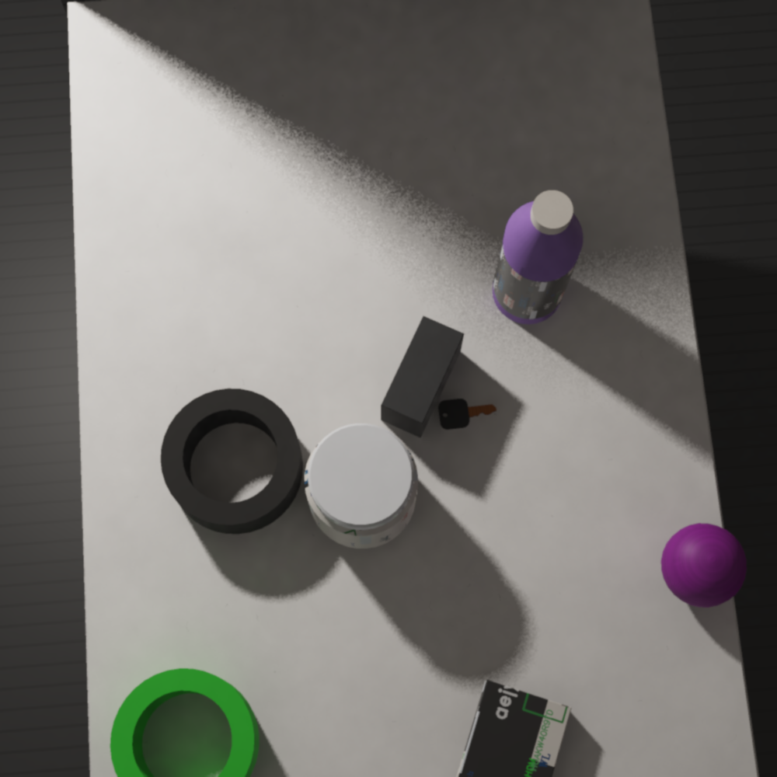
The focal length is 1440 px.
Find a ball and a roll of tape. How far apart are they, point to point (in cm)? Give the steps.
Ball: at (703, 565), depth ≈ 111.6 cm
Roll of tape: at (213, 417), depth ≈ 117.5 cm
Gap in the image plane ≈ 40.2 cm
Depth gap = 117.5 - 111.6 = 5.9 cm
Distance = sqrt(gap in the image plane^2 + depth gap^2) = sqrt(40.2^2 + 5.9^2) = 40.6 cm
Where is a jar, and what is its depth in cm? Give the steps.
Pixel: (361, 486)
Edges: (304, 486), (417, 486)
Size in the image = 417 - 304 = 113 px
True size ≈ 8.7 cm
Distance = focal length * true size / size in the image = 1440 * 8.7 / 113 = 110.9 cm
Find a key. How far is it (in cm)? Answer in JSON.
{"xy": [460, 412], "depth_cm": 121.0}
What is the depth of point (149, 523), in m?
1.19
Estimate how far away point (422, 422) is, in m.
1.16
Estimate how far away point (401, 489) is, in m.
1.10
